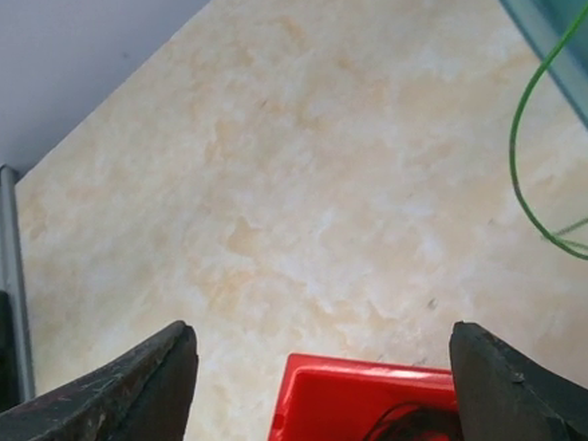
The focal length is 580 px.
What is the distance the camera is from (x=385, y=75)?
0.46m

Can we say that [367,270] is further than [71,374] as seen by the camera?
No

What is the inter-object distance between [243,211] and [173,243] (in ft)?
0.25

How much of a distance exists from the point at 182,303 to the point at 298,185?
0.13m

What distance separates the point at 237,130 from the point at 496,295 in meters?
0.29

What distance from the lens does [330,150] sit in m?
0.46

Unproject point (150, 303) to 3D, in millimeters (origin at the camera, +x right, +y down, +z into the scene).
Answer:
(-120, 71, 496)

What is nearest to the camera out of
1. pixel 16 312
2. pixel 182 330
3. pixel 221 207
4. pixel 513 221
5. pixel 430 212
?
pixel 182 330

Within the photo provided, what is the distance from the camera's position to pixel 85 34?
70.2 centimetres

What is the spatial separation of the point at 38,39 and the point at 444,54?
0.48 meters

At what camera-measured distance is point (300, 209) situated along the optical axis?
44.7cm

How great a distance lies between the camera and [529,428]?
0.09 m

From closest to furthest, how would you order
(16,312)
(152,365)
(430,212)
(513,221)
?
(152,365) → (513,221) → (430,212) → (16,312)

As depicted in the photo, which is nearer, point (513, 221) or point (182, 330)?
point (182, 330)

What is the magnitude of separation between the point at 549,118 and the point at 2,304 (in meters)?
0.54

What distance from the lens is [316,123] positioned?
48.1cm

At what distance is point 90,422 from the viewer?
8.6cm

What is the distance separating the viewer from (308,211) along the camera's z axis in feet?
1.45

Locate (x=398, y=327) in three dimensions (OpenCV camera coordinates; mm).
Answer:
(65, 67, 354)

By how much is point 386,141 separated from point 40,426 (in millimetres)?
373

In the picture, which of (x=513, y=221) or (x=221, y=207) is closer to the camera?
(x=513, y=221)

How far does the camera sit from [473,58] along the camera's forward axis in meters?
0.42

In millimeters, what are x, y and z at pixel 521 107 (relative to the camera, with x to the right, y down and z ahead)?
(150, -74, 375)
